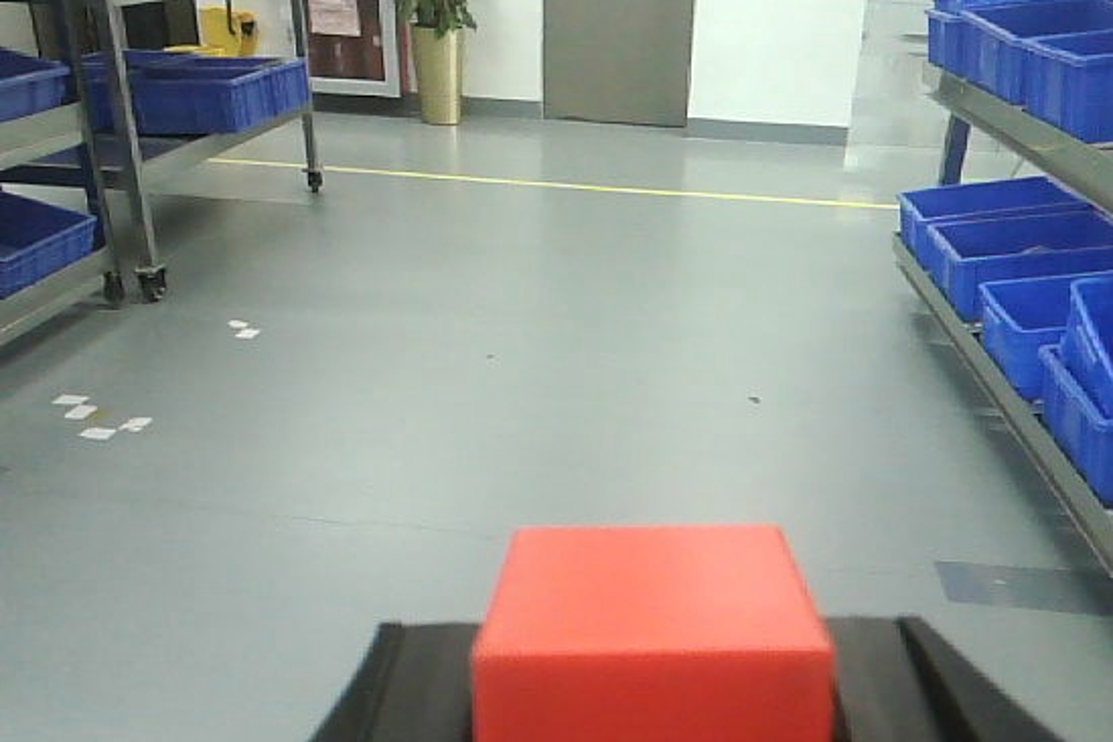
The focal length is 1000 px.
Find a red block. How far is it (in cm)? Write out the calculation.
Pixel: (655, 661)
Opposite edges: (475, 731), (830, 731)
Span in the image = 830 - 475 = 355 px
Physical span ≈ 3.2 cm
Depth = focal length × physical span / span in the image = 1000 × 3.2 / 355 = 9.0 cm
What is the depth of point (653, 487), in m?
2.09
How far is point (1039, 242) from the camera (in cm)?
270.6
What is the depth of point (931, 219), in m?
2.81
